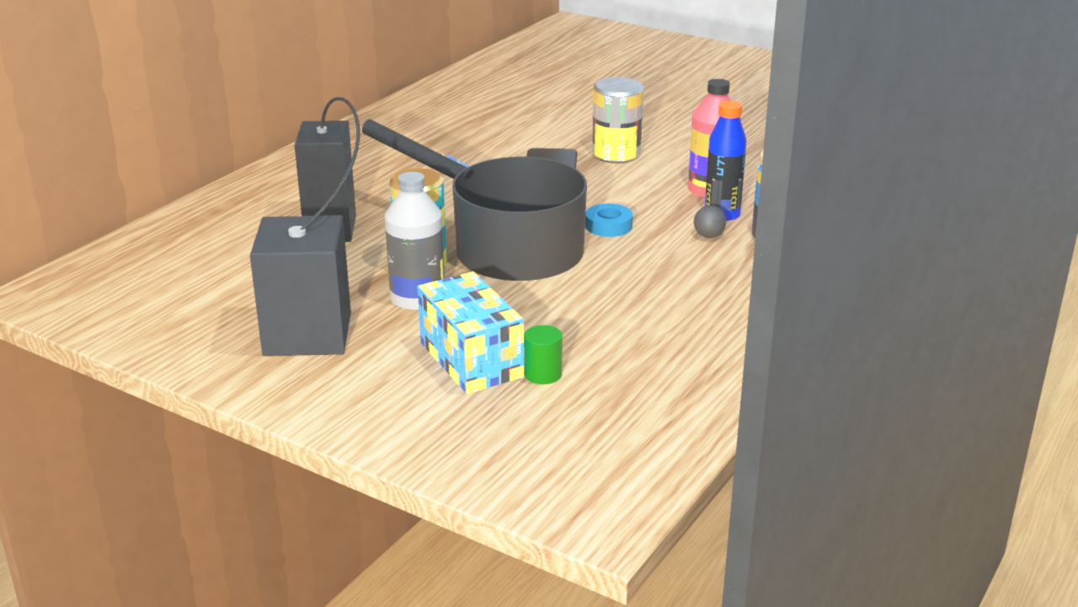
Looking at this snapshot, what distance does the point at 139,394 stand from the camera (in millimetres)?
1444

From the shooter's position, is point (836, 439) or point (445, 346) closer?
point (836, 439)

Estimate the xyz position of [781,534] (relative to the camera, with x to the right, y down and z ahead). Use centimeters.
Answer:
(20.5, 19.5, 110.6)

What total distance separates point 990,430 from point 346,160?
1049 millimetres

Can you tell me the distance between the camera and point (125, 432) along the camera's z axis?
6.170 ft

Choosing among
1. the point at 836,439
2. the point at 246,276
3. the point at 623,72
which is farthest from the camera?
the point at 623,72

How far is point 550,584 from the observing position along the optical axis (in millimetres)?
2504

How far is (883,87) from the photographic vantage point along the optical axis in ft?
3.321

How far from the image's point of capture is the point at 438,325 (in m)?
1.428

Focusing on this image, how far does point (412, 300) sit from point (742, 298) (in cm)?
39.9

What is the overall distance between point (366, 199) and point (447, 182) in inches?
4.86

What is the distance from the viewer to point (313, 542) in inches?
93.08

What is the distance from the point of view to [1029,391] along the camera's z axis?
7.354 feet

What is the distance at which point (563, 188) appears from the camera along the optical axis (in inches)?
67.46

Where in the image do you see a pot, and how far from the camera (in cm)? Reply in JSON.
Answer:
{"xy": [508, 190], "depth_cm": 173.7}

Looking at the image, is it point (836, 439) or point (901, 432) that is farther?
point (901, 432)

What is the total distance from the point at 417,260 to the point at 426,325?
0.333 ft

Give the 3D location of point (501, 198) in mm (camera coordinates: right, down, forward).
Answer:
(-50, -140, 1740)

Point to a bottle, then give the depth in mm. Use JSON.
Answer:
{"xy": [413, 241], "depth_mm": 1515}
